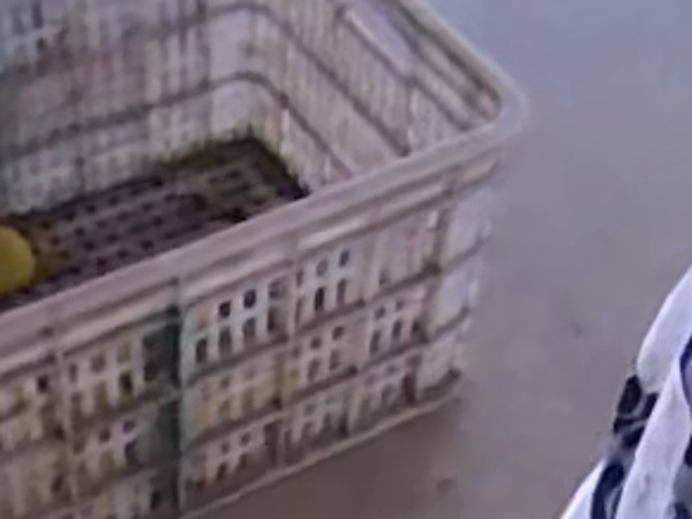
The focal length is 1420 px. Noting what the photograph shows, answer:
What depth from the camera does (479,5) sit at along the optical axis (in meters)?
1.510

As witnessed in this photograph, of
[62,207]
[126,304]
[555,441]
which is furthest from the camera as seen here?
[62,207]

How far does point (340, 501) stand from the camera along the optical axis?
3.472 feet

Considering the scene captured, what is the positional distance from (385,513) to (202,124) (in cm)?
39.9

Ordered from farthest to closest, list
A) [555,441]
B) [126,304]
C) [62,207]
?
[62,207], [555,441], [126,304]

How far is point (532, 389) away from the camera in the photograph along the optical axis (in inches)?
45.04

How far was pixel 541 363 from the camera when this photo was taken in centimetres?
114.8

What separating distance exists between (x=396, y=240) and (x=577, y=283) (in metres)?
0.717

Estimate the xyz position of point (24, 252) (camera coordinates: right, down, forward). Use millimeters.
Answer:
(-267, -6, 1161)

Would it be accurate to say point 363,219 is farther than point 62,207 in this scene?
No

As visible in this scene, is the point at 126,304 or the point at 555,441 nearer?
the point at 126,304

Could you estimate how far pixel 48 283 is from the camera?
1.147 meters

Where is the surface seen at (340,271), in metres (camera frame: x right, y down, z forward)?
(-0.004, 0.008, 0.919)

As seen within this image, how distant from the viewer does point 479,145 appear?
35.52 inches

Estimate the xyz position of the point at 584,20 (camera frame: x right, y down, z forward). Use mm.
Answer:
(265, -268, 1604)

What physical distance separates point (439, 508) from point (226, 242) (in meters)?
0.339

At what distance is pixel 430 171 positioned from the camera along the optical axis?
89.6 cm

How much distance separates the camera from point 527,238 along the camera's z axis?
1.563m

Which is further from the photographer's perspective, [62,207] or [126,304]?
[62,207]

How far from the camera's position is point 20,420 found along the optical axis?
838 millimetres

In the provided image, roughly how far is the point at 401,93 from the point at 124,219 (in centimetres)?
30.4

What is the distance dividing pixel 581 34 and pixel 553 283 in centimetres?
27.9

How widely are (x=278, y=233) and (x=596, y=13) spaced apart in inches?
33.93
